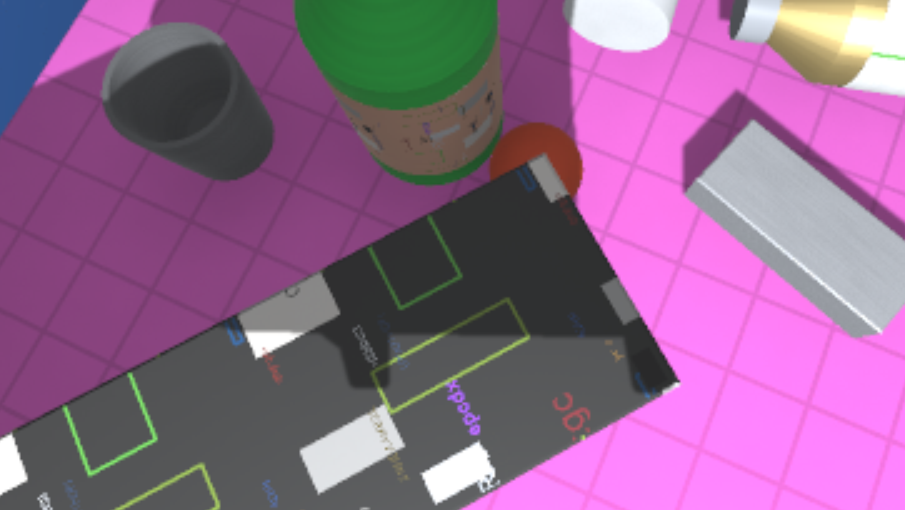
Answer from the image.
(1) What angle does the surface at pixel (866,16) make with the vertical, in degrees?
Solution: 60
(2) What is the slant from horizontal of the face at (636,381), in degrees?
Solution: 0
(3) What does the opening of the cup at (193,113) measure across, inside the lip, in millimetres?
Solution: 48
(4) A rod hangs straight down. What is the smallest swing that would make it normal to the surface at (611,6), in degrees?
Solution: 90
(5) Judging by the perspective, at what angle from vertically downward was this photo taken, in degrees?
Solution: 13
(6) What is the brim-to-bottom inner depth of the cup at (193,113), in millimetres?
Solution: 52
